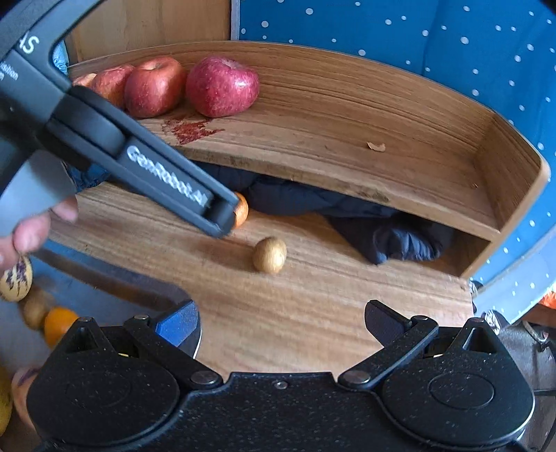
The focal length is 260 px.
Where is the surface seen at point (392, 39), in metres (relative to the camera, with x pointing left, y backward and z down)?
(-0.103, -0.171, -0.186)

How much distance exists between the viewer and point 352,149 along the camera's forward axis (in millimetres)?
200

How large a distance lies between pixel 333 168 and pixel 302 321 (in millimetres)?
112

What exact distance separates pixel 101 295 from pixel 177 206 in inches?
5.73

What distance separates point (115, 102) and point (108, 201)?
0.371ft

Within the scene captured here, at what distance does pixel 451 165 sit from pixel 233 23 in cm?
26.3

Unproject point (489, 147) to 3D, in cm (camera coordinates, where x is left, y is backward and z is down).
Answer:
(-20.5, -18.2, -9.1)

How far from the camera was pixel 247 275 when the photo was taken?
0.648 ft

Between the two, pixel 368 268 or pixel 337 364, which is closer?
pixel 337 364

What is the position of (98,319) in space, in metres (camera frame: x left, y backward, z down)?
(0.141, -0.157, 0.061)

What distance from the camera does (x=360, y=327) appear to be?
175mm

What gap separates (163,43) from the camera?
0.225m

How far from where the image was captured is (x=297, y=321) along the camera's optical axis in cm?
17.7

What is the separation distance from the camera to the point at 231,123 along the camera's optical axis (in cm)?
21.6

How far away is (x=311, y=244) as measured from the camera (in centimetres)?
22.2

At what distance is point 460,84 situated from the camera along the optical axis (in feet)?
0.585

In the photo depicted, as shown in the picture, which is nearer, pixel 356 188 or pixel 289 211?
pixel 356 188

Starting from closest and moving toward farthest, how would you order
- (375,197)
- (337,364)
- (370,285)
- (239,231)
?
1. (337,364)
2. (375,197)
3. (370,285)
4. (239,231)

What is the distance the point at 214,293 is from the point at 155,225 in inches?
3.73

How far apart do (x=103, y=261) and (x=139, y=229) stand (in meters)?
0.051

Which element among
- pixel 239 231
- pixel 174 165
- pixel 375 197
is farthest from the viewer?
pixel 239 231

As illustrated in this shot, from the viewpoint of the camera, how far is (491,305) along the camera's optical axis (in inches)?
11.98

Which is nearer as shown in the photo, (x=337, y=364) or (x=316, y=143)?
(x=337, y=364)
